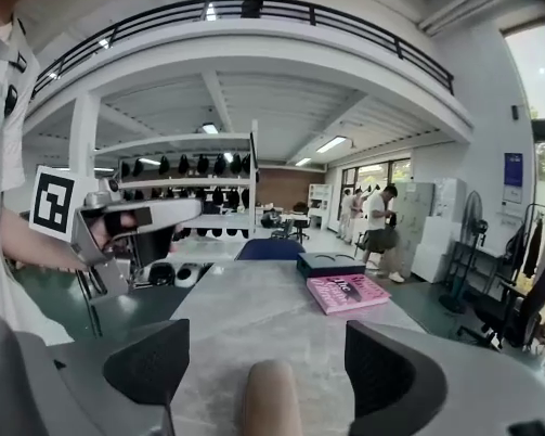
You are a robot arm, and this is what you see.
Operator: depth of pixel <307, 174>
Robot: 6.41 m
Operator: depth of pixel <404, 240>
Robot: 2.72 m
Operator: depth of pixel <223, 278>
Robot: 0.57 m
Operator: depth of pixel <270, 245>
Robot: 0.81 m
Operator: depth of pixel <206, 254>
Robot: 1.85 m
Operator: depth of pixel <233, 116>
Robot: 3.14 m
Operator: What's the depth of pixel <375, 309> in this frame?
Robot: 0.40 m
